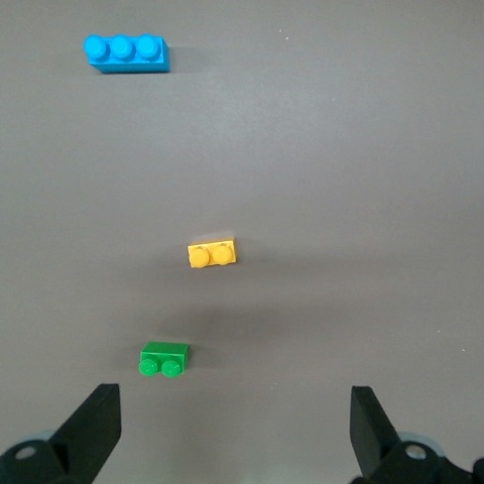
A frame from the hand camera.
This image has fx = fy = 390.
Query: Could you check which is nearer to the camera, the green brick at [165, 358] or the blue three-stud brick at [121, 52]?
Result: the blue three-stud brick
Query: Find the distance between the yellow block at [217, 252] and the camera.
Result: 20.8in
Query: In this image, is the green brick at [165, 358] narrower than 6in? Answer yes or no.
Result: yes
Query: Roughly how long would you say the blue three-stud brick at [121, 52] is?
Result: 3.9in
Query: What's the blue three-stud brick at [121, 52]'s width?
Result: 1.8in
